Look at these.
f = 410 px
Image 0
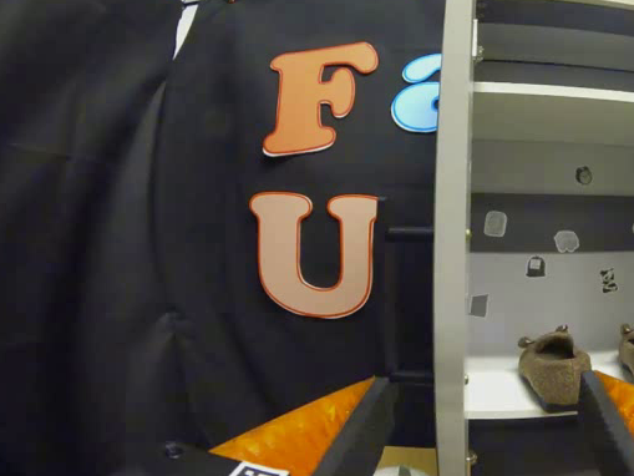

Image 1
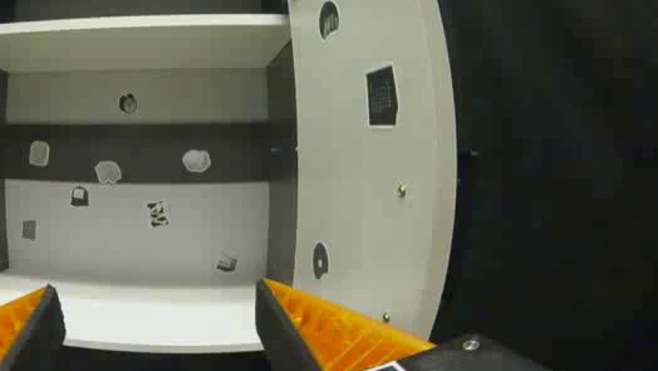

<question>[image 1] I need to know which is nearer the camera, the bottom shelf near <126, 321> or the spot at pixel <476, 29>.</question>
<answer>the bottom shelf near <126, 321></answer>
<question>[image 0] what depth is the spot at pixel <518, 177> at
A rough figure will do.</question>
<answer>0.66 m</answer>
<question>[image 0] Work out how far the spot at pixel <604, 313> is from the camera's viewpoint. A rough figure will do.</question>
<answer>0.61 m</answer>
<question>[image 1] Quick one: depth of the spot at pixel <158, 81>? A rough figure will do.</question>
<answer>0.65 m</answer>
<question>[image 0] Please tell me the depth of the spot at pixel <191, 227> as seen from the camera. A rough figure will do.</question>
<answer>0.99 m</answer>
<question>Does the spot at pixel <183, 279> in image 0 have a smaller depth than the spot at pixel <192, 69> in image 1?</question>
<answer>no</answer>
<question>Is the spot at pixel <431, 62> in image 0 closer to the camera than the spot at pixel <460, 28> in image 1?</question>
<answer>yes</answer>
